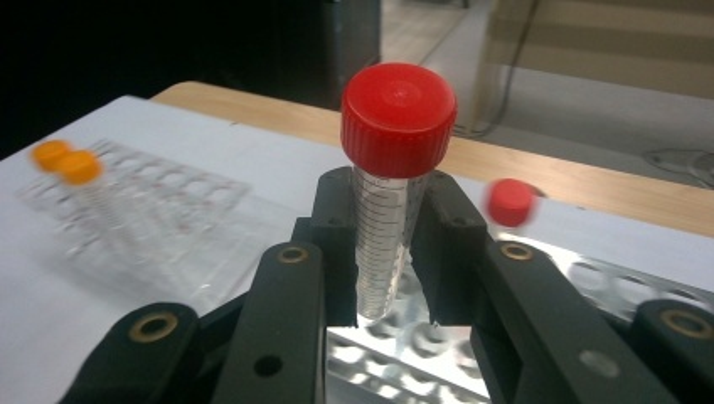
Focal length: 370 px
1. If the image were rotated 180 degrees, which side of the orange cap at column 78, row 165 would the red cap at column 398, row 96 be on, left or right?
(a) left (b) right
a
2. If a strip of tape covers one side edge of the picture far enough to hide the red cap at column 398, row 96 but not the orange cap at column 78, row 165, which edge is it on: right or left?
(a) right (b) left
a
